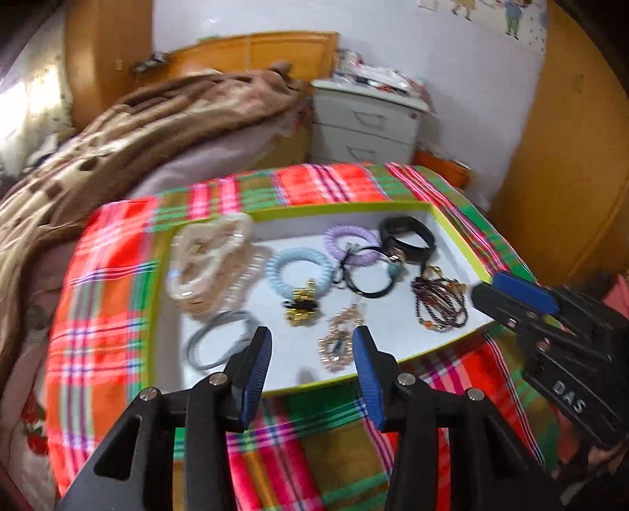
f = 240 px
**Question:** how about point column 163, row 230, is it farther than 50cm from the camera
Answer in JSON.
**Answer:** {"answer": false}

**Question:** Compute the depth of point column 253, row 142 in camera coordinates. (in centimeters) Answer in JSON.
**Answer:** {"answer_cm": 54.7}

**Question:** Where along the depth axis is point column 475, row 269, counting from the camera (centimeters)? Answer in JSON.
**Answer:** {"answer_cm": 19.5}

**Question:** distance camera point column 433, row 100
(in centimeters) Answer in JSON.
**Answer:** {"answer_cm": 86.7}

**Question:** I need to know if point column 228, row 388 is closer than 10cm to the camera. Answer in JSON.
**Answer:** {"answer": true}

